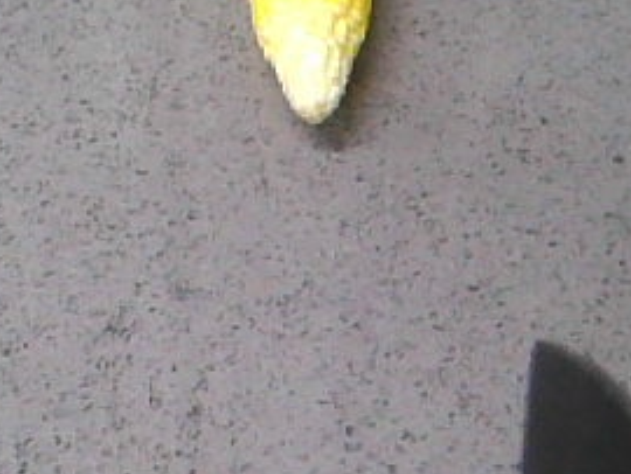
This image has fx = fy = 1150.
### camera to the spot at pixel (12, 451) distance pls
In centimeters, please. Number only.
30.1

### Where along the depth axis is the spot at pixel (484, 122), counting from the camera (centimeters)? Number only.
38.5

### Please verify whether the lens is less than 90 cm from the spot at pixel (475, 59). Reply YES or NO.
YES

### From this vantage point, how far off is the spot at pixel (347, 365) (centimeters)? Number only.
32.3

### What is the distance between the spot at pixel (396, 325) and the spot at pixel (484, 122), measured point to point (centimeters)? Number only.
8.9

### Camera-wise, the spot at pixel (555, 180) or the spot at pixel (594, 405), which is closer?
spot at pixel (594, 405)

### distance from the spot at pixel (12, 451) to the spot at pixel (594, 405) (centimeters)? Number only.
22.3

